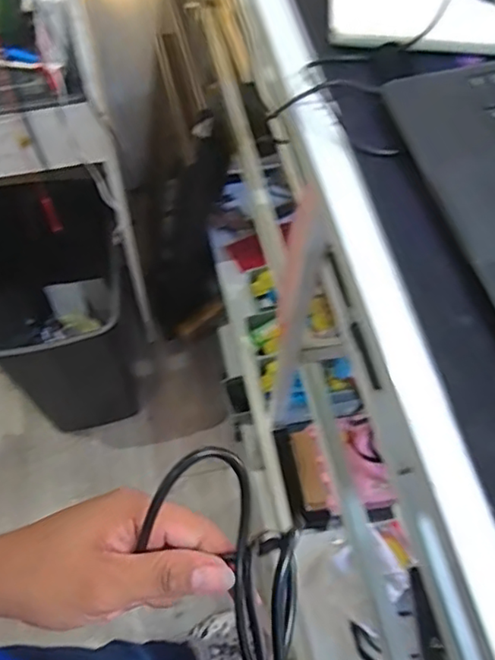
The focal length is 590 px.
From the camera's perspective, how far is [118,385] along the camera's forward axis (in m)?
1.63

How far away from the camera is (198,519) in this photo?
31.7 centimetres

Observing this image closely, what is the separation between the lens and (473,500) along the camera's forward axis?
1.226ft

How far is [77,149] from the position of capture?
1.01 meters

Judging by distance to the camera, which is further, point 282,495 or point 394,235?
point 282,495

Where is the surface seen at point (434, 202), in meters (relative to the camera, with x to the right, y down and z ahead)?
(0.151, -0.102, 0.492)

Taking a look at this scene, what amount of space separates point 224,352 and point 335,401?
464mm

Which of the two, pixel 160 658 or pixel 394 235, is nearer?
pixel 394 235

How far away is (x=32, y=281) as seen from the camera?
1479 mm

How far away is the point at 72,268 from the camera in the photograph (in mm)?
1484

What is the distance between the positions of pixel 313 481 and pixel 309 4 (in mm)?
763

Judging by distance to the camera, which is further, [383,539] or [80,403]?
[80,403]

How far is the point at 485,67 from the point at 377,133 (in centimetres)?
12.0

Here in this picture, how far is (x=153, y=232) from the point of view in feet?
4.31

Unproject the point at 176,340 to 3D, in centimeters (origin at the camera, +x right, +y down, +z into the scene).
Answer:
(-19.5, 3.2, 160.3)

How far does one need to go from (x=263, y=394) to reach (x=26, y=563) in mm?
893

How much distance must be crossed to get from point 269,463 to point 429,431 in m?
0.80

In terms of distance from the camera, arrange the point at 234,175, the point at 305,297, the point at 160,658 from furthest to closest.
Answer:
the point at 234,175
the point at 160,658
the point at 305,297

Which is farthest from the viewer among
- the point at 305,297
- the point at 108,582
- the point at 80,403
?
the point at 80,403

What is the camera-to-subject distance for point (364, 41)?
0.57m

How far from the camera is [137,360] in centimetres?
161.0

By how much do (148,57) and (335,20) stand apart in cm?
94.6

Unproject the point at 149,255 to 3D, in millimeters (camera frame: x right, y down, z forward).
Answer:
(-225, -167, 1356)
